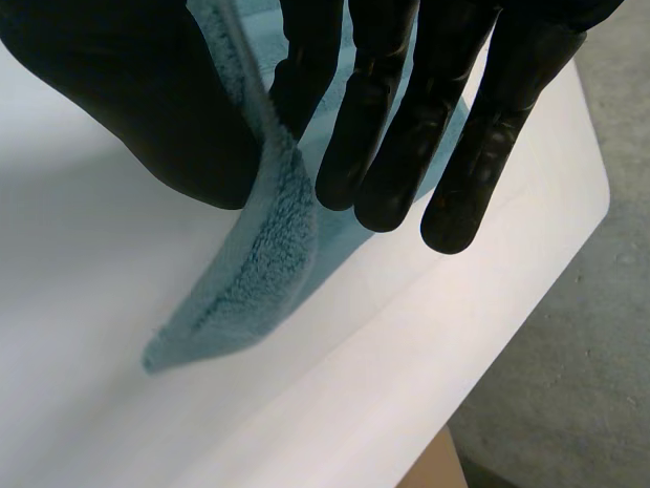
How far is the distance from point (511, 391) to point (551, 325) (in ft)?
0.83

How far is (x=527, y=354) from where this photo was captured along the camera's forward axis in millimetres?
924

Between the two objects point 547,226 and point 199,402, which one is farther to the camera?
point 547,226

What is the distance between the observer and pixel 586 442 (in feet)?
3.01

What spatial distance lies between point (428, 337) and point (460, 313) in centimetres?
5.1

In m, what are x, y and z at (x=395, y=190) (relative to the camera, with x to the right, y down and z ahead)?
(0.021, -0.016, 0.122)

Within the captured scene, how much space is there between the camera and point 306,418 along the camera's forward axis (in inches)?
11.82

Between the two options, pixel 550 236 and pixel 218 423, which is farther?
pixel 550 236

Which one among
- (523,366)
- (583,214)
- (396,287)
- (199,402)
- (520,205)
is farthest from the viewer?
(523,366)

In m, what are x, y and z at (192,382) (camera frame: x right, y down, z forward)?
(-0.081, 0.084, 0.251)

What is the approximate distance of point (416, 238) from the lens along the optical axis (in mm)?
367

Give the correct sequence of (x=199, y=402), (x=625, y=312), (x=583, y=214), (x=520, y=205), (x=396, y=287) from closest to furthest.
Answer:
1. (x=199, y=402)
2. (x=396, y=287)
3. (x=520, y=205)
4. (x=583, y=214)
5. (x=625, y=312)

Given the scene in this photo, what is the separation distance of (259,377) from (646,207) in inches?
26.21

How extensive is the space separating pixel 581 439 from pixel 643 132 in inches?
27.20

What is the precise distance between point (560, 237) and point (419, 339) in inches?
11.69

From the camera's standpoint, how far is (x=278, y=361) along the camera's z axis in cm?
28.6

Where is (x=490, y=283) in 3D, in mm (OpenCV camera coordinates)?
(173, 42, 434)

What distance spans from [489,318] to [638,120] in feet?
1.36

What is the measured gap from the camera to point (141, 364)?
0.764 feet

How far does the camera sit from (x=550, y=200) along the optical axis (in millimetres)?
535

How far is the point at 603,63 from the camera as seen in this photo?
1.946 ft

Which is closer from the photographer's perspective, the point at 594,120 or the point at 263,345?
the point at 263,345

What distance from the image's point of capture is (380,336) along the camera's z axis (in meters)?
0.34
